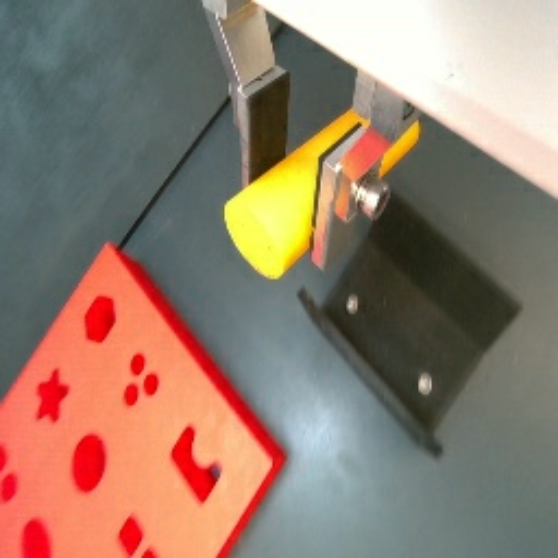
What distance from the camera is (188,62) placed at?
0.370m

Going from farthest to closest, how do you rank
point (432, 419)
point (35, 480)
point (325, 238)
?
point (35, 480) → point (432, 419) → point (325, 238)

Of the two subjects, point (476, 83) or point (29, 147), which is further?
point (29, 147)

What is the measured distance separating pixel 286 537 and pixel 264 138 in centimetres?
25.1

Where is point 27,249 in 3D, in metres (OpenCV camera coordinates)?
(-0.261, -0.025, 0.359)

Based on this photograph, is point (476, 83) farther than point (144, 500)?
No

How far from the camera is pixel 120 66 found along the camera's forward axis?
35.0 centimetres

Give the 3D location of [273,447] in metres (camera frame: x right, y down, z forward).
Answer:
(0.001, 0.105, 0.286)

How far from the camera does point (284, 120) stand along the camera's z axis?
0.498ft

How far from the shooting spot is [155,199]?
0.398 metres

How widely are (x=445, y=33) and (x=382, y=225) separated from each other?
24.5cm

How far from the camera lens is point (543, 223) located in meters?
0.285

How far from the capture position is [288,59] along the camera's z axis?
39.0 cm

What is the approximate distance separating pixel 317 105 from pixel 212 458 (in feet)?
0.929

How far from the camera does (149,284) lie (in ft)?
1.148

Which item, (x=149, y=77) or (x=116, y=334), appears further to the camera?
(x=149, y=77)

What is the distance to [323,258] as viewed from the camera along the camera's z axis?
139mm

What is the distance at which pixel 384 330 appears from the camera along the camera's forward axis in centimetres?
29.4

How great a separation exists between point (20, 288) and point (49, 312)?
1.30 inches

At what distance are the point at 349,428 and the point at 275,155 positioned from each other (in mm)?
203

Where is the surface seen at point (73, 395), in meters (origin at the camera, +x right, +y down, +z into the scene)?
(-0.185, 0.079, 0.313)

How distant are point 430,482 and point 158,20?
413 millimetres

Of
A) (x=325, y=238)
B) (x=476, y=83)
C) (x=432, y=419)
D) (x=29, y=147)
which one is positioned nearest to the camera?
(x=476, y=83)
